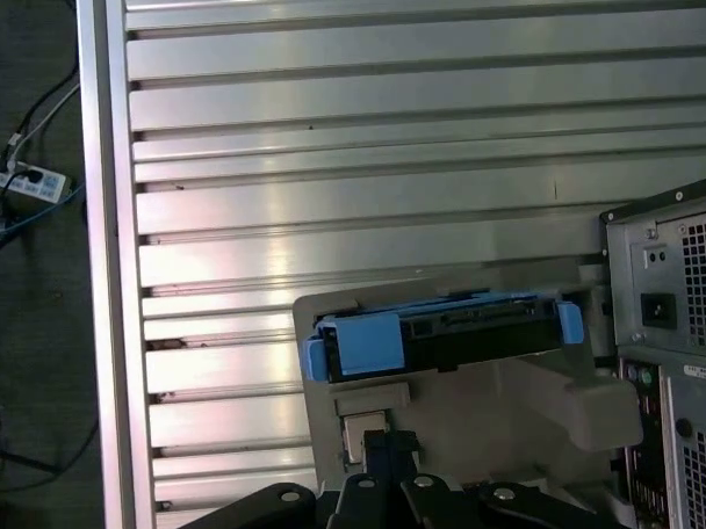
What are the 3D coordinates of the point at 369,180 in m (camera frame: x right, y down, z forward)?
(0.013, -0.064, 0.354)

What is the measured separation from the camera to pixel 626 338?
1.104 ft

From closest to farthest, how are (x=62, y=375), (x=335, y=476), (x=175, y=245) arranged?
(x=335, y=476) < (x=175, y=245) < (x=62, y=375)

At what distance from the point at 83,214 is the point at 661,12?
124.3cm

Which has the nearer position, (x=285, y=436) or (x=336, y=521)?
(x=336, y=521)

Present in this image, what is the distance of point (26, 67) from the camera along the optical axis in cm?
121.4

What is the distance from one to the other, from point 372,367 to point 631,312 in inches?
9.77

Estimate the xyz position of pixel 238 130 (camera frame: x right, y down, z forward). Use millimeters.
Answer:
(-88, -103, 357)

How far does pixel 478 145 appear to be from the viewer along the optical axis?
35.8 centimetres

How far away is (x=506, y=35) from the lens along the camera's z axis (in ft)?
1.19

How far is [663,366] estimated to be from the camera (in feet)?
0.94

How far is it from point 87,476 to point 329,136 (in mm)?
1192

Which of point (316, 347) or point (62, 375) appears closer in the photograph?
point (316, 347)

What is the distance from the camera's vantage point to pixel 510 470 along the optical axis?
0.33 m

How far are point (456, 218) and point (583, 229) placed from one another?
9.9 centimetres

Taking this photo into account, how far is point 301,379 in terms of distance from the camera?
1.127 feet

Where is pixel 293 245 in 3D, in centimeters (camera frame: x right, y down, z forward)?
(-4.5, -1.4, 35.0)

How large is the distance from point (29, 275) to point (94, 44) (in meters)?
1.03

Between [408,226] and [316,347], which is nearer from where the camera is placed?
[316,347]

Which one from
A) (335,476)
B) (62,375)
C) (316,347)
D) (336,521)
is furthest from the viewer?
(62,375)

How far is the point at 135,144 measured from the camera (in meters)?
0.35

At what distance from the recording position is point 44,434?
113.8 cm

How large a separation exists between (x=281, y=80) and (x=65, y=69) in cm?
116.9
